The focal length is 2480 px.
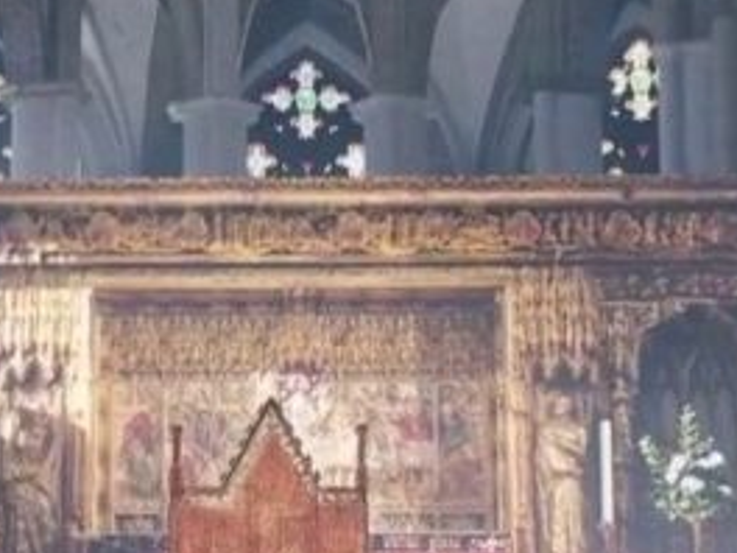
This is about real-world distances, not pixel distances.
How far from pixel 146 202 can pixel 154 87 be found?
2222 centimetres

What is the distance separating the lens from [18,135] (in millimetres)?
37585

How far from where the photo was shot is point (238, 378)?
24727 mm

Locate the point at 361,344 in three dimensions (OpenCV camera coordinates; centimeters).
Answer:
(-7, 68, 2473)

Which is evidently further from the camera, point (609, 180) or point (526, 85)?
point (526, 85)

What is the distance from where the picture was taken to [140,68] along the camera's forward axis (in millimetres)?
46339

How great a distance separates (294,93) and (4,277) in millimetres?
20970

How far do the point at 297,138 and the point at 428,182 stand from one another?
20.3m

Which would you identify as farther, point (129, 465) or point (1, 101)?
point (1, 101)

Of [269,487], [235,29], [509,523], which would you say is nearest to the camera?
[269,487]

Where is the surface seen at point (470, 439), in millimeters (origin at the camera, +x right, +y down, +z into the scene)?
(1006, 1616, 24635)

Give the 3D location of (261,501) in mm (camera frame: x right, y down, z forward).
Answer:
(-536, 1120, 12365)

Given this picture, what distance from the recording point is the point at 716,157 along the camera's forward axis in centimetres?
3294

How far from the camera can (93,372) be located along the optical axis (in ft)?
80.3

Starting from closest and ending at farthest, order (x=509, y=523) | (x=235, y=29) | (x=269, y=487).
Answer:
(x=269, y=487), (x=509, y=523), (x=235, y=29)

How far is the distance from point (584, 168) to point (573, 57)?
68.9 inches

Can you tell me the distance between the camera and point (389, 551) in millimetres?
23986

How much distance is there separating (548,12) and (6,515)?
17150mm

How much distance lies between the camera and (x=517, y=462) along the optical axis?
2422 cm

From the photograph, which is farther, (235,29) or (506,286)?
(235,29)

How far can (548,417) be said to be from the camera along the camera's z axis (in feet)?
79.6

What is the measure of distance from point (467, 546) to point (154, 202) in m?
4.54

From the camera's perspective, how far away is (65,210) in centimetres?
2440
